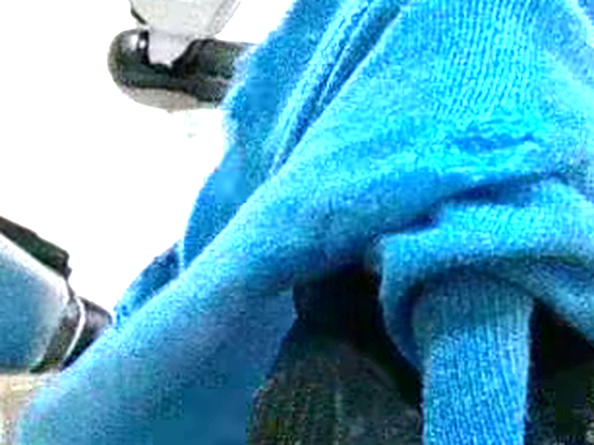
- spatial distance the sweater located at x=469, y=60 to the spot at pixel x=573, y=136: 1.1 centimetres
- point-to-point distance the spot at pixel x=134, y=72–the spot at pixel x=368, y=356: 75.3 centimetres
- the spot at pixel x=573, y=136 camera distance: 6.4 centimetres
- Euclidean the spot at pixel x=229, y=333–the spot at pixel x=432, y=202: 2.9 centimetres
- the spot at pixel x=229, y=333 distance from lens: 8.1 centimetres
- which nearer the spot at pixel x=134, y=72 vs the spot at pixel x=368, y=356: the spot at pixel x=368, y=356
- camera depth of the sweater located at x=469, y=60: 6.8 centimetres
